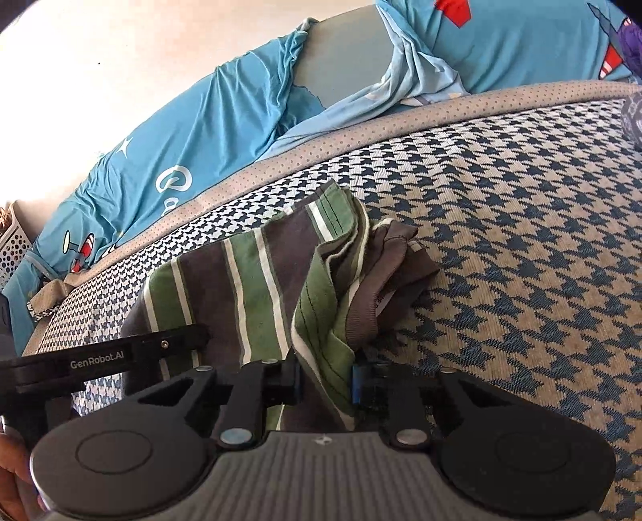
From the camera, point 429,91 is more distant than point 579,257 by six inches.
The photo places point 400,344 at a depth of six inches.
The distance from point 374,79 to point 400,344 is twelve inches.
